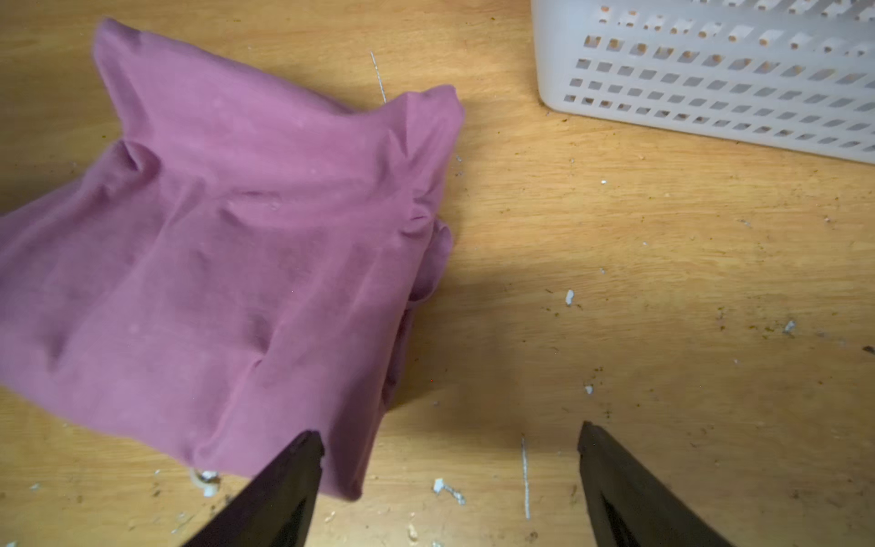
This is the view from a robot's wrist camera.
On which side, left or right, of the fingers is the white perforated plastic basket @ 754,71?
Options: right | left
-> right
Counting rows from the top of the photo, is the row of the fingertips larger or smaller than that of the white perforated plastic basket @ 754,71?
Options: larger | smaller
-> larger
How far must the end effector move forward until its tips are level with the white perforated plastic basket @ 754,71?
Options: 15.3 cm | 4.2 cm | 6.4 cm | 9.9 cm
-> 9.9 cm
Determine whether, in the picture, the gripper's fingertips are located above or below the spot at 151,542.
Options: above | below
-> above
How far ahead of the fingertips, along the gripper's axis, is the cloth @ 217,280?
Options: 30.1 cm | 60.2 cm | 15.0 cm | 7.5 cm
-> 7.5 cm
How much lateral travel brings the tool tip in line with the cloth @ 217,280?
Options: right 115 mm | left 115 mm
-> left 115 mm
